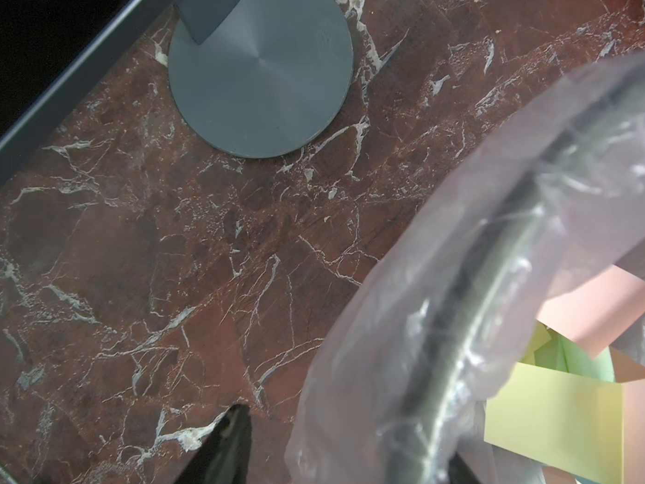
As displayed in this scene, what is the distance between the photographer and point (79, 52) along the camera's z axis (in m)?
0.149

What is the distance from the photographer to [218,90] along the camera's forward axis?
0.329 m

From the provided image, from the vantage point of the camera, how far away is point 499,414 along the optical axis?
207 millimetres

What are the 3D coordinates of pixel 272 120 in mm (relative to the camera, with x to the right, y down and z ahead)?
(-53, -119, 326)

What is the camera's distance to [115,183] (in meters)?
0.341

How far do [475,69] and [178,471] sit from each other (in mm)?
498

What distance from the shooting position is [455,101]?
0.330m

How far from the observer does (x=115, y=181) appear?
341 millimetres

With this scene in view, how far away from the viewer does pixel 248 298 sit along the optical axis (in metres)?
0.326

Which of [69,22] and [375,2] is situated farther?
[375,2]

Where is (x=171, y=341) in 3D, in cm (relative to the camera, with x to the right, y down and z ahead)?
(-15.7, 9.7, 32.7)

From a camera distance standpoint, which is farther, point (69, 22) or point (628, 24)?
point (628, 24)

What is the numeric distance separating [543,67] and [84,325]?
21.71 inches

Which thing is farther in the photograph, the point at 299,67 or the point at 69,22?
the point at 299,67

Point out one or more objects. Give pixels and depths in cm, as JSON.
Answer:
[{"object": "small screwdriver", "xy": [0, 468], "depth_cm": 32.2}]

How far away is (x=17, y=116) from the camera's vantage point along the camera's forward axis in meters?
0.147

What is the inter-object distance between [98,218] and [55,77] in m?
0.229

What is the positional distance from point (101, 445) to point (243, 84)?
0.381 meters
